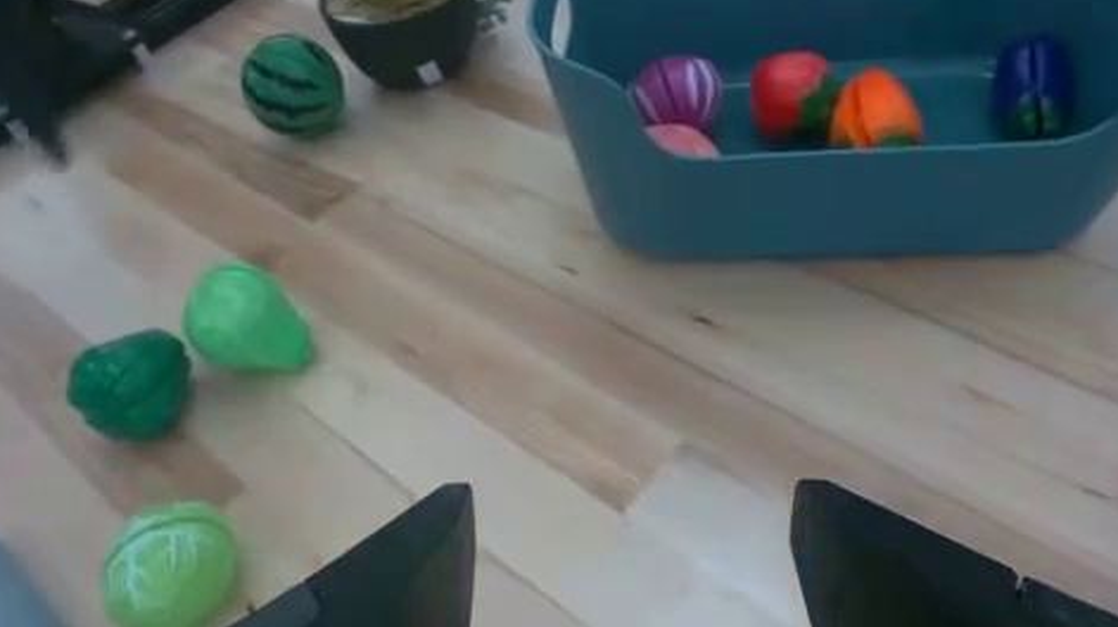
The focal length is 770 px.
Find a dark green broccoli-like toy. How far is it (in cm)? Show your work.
Pixel: (129, 374)
Opposite edges: (128, 336), (128, 438)
Size in the image = 438 − 336 = 102 px
Actual size ≈ 4.7 cm
Depth = focal length × actual size / size in the image = 770 × 4.7 / 102 = 35.5 cm
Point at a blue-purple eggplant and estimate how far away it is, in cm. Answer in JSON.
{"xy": [1031, 74], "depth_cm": 39.2}
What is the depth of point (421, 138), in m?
0.488
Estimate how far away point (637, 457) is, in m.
0.327
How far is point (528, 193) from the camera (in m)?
0.439
